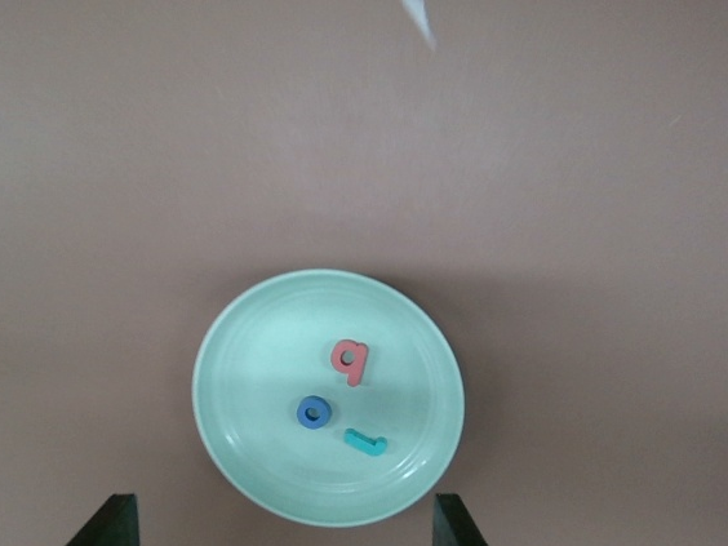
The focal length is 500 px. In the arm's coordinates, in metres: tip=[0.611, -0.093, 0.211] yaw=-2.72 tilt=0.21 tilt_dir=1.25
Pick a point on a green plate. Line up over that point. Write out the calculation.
Green plate: pixel (251, 452)
Going straight down, the gripper lands at: (346, 330)
Offset right in the picture ≈ -0.075 m
Offset up in the picture ≈ -0.099 m
Picture right, in the arm's axes = (cos(yaw), sin(yaw)) = (cos(-2.72), sin(-2.72)) = (-0.912, -0.409)
Picture up, in the arm's axes = (-sin(yaw), cos(yaw)) = (0.409, -0.912)
Move = offset right × picture right + offset up × picture up = -0.075 × (-0.912, -0.409) + (-0.099) × (0.409, -0.912) = (0.028, 0.121) m
Target = tip + move = (0.611, -0.093) + (0.028, 0.121) = (0.639, 0.028) m
Length of the move = √(0.028² + 0.121²) = 0.124 m
Lined up to begin with (within 0.02 m)? 0.124 ≥ 0.02, so no
